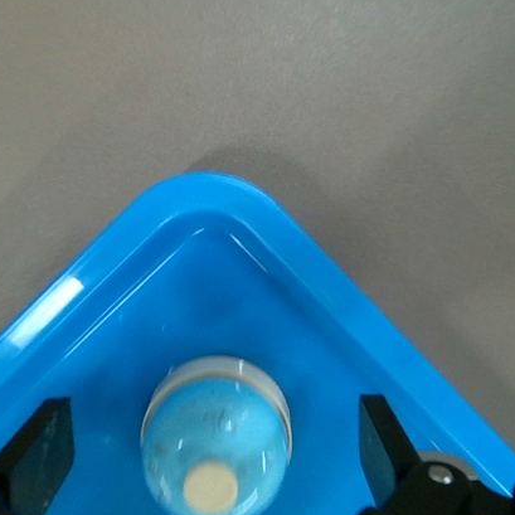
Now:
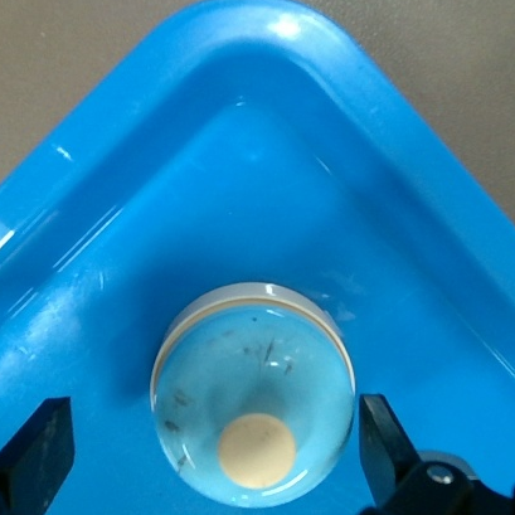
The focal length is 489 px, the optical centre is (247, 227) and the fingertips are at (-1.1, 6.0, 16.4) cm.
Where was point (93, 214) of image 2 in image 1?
[104, 306]
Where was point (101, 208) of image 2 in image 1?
[110, 301]
